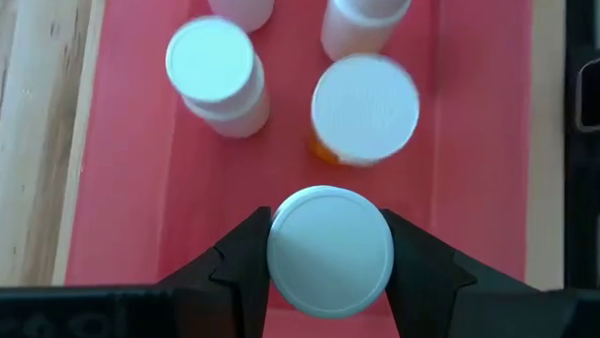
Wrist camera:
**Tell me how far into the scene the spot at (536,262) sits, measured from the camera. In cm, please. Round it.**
approximately 20 cm

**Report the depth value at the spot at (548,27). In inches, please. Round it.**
approximately 8 in

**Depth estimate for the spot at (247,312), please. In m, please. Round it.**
approximately 0.07 m

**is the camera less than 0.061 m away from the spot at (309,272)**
no

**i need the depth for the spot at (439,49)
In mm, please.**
approximately 206 mm

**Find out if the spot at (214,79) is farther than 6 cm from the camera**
yes

